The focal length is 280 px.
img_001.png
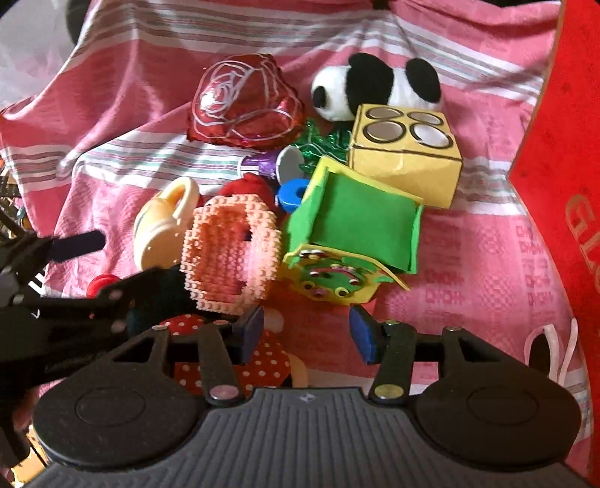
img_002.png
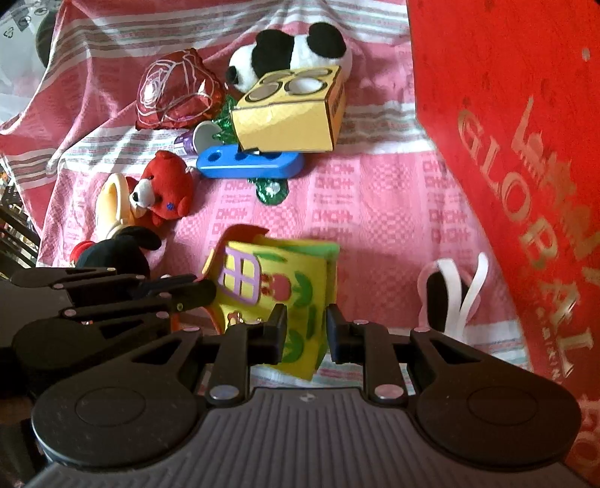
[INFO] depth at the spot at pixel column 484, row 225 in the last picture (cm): 20.3
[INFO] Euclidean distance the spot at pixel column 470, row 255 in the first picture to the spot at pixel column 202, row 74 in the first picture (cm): 39.2
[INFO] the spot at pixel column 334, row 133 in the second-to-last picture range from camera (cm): 33.9
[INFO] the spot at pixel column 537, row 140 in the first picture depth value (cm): 18.8
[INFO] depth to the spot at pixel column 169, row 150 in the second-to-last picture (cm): 33.0
